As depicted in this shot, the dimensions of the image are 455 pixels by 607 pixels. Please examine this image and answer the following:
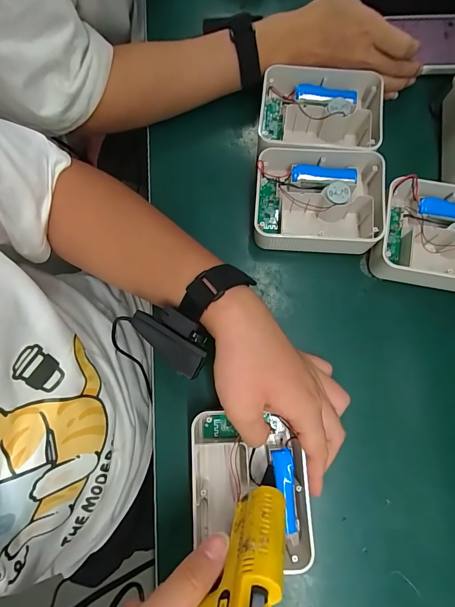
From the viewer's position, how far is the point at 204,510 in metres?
0.301

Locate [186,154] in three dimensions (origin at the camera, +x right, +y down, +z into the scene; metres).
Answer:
(-0.050, -0.183, 0.410)

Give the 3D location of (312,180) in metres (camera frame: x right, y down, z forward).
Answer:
(0.089, -0.129, 0.352)

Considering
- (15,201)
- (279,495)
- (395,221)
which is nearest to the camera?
(279,495)

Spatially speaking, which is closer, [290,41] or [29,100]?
[29,100]

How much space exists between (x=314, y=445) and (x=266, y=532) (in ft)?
0.237

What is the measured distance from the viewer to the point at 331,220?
0.364m

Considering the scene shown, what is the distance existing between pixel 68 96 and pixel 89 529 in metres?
0.456

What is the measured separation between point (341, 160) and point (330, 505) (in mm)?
343

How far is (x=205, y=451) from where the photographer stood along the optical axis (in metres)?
0.318

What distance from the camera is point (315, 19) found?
343 mm

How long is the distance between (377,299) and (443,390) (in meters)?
0.124

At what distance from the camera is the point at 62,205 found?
318 mm

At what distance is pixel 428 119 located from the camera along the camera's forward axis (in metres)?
0.403

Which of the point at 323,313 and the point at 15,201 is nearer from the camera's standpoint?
the point at 15,201

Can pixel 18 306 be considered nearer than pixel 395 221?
Yes

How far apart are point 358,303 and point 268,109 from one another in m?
0.241

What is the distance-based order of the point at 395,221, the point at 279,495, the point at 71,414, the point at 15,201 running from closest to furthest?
the point at 279,495 → the point at 15,201 → the point at 71,414 → the point at 395,221

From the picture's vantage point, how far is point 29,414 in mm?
296

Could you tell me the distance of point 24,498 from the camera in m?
0.289

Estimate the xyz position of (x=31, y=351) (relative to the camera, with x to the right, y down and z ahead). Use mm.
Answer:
(-169, 42, 288)

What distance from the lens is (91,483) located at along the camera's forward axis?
340mm

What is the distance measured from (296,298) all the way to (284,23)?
0.960 feet
